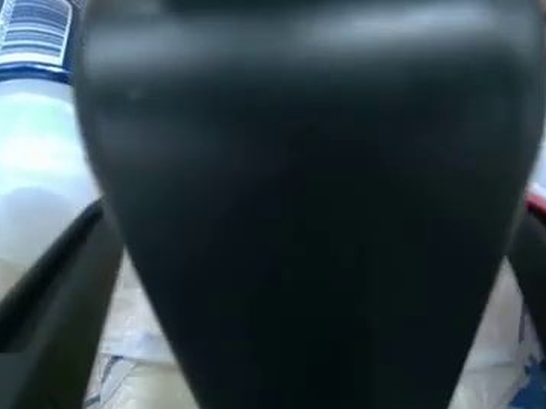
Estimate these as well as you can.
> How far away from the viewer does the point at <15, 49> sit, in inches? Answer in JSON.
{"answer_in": 5.6}
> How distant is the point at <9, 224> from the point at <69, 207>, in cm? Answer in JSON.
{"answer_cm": 1.6}
